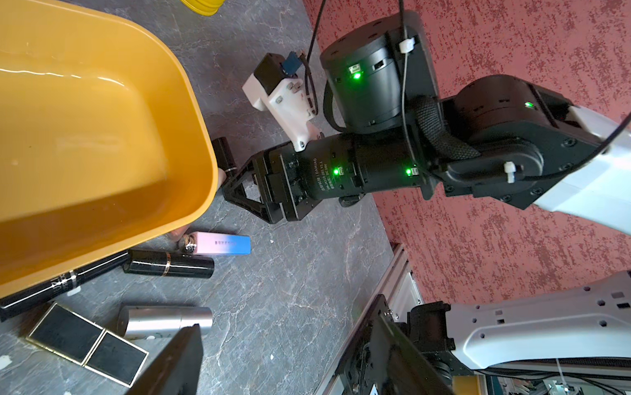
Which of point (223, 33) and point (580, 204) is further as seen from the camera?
point (223, 33)

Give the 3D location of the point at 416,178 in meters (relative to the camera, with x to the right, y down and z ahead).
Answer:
(0.077, -0.015, 0.228)

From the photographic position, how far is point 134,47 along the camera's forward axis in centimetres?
22.0

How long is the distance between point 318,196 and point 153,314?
168 millimetres

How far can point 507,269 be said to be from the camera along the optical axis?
684mm

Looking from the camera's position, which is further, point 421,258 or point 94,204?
point 421,258

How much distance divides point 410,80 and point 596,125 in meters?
0.127

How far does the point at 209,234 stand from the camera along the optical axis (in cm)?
27.7

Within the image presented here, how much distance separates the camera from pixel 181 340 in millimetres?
82

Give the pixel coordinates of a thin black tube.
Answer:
(60, 285)

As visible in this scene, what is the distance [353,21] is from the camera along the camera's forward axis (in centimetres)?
69.0

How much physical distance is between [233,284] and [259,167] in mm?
136

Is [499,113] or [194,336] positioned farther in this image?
[499,113]

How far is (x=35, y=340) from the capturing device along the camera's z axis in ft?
0.515

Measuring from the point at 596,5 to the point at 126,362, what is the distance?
80.7cm

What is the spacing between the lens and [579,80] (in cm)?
54.8

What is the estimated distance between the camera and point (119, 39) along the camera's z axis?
209 mm

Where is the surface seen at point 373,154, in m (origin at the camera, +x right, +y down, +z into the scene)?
(0.046, -0.034, 0.236)
